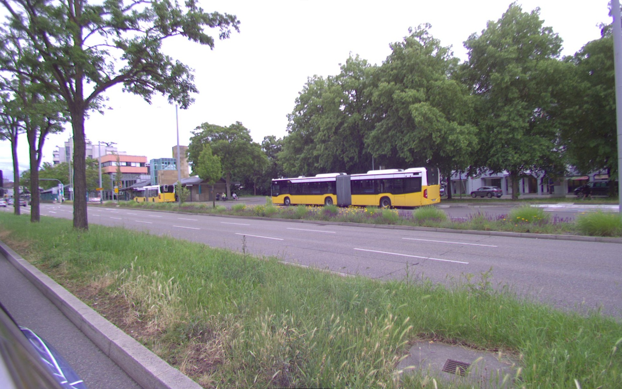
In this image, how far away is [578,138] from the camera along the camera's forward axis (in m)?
31.5

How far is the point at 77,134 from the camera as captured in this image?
11405mm

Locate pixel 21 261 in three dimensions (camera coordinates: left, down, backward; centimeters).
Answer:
(629, 147, -714)

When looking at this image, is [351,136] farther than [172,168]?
No

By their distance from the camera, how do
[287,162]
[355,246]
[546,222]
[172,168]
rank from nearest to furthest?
[355,246]
[546,222]
[287,162]
[172,168]

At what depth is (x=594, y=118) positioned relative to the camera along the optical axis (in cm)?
2430

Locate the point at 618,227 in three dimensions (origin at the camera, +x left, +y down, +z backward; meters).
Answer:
(-9.82, 1.03, -10.17)

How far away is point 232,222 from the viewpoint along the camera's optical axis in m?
19.9

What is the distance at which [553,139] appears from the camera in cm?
2711

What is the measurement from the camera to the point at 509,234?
11.7 m

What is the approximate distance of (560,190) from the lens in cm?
3338

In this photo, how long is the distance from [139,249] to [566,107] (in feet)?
103

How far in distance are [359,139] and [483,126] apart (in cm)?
1187

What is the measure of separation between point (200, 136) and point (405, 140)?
119 ft

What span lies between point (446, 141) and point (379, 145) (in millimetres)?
5599

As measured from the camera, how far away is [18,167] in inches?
932

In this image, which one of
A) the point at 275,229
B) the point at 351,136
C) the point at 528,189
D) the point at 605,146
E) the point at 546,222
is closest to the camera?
the point at 546,222

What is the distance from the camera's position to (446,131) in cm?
2433

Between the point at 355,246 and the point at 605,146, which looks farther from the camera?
the point at 605,146

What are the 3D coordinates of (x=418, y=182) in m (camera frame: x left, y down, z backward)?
(-8.18, -0.79, -23.63)

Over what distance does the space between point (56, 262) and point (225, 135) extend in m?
46.7

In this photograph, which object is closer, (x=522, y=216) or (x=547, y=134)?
(x=522, y=216)

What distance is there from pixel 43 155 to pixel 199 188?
37199mm
